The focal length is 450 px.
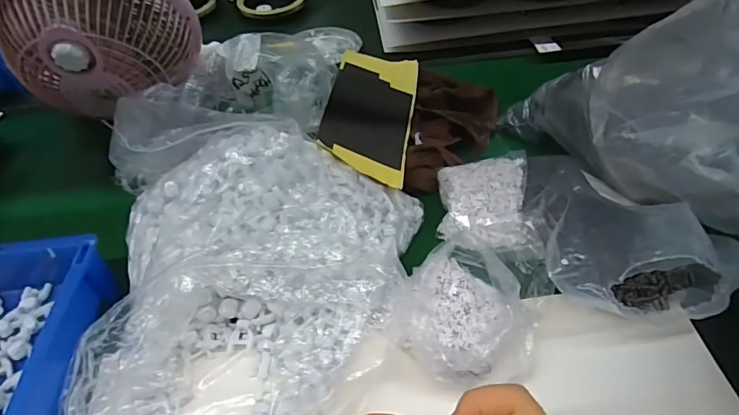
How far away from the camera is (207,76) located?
0.541 metres

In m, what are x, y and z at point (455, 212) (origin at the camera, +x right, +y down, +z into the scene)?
(0.088, 0.005, 0.456)

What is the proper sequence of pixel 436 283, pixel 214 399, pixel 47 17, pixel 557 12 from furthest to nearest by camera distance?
1. pixel 557 12
2. pixel 47 17
3. pixel 436 283
4. pixel 214 399

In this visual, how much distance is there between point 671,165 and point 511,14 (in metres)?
0.465

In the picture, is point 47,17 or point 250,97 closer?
point 47,17

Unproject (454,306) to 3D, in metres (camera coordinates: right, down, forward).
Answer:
(0.073, 0.086, 0.389)

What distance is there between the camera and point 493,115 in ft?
1.942

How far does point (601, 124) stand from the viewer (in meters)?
0.390

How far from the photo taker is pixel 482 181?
460 millimetres

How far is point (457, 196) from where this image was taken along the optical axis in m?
0.462

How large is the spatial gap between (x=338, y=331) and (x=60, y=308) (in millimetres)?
226

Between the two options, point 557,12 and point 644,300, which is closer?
point 644,300

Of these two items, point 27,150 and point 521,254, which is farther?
point 27,150

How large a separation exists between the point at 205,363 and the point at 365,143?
25.9cm

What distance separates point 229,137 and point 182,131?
4.6cm

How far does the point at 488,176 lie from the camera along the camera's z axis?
46.1 centimetres

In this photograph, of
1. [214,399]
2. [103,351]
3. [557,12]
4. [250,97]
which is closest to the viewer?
[103,351]

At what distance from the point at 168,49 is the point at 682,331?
1.983ft

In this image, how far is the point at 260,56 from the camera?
0.558 meters

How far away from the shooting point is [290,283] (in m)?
0.352

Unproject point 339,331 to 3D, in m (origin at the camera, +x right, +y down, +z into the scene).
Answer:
(-0.024, 0.102, 0.367)

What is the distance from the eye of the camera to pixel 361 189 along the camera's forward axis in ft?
1.388

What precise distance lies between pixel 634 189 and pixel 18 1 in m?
0.625
